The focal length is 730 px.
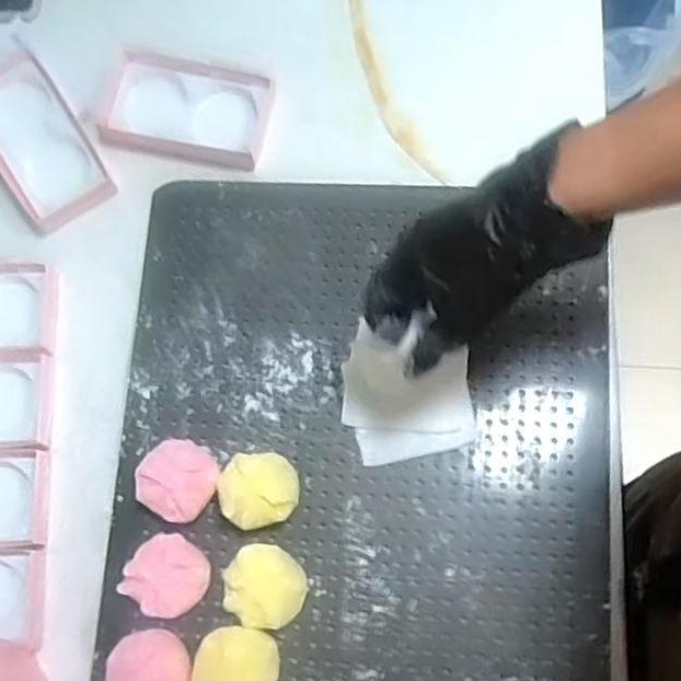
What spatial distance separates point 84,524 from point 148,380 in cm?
13.0

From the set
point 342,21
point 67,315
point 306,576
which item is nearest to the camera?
point 306,576

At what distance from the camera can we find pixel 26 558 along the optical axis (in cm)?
57.1

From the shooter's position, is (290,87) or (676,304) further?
(676,304)

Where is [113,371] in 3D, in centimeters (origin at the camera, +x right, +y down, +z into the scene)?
(-19.2, 2.8, 62.3)

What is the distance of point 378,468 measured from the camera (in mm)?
584

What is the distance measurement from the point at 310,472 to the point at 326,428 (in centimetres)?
3.9

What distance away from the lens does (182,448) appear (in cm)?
56.5

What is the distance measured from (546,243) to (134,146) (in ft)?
1.338

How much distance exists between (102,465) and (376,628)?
26.3 centimetres

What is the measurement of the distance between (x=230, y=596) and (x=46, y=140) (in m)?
0.422

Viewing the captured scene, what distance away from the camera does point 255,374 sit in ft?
2.023

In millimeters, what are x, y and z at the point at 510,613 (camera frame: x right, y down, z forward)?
(132, 212, 546)

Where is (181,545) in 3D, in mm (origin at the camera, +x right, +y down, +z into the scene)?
(-122, 158, 549)

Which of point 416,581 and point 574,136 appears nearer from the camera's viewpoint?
point 574,136

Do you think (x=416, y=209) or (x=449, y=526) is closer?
(x=449, y=526)

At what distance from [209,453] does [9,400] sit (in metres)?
0.175

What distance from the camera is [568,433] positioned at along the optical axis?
0.590 m

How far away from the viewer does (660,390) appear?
1.424m

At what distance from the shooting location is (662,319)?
5.040 feet

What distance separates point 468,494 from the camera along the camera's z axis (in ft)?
1.891

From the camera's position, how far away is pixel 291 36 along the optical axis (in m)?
0.698

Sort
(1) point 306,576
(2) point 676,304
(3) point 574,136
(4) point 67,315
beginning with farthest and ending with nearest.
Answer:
(2) point 676,304
(4) point 67,315
(1) point 306,576
(3) point 574,136
